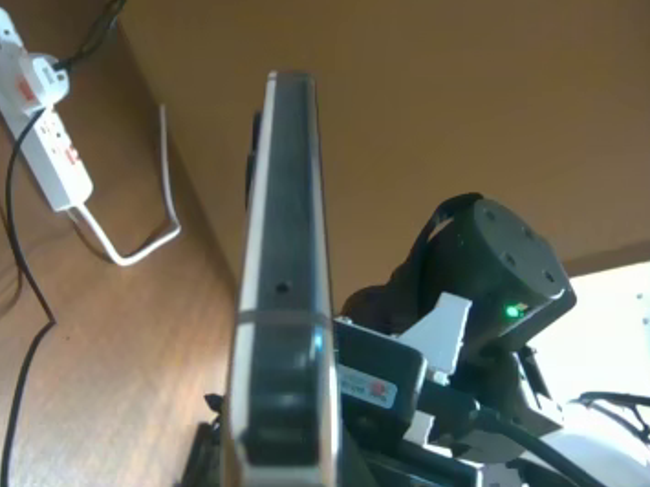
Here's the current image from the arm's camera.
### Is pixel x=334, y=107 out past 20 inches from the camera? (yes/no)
yes

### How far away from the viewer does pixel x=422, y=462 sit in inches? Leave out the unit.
9.5

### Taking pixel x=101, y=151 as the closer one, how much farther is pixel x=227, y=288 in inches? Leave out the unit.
11.4

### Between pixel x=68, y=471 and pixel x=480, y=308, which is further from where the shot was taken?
pixel x=68, y=471

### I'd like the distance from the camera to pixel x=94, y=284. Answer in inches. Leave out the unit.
24.7

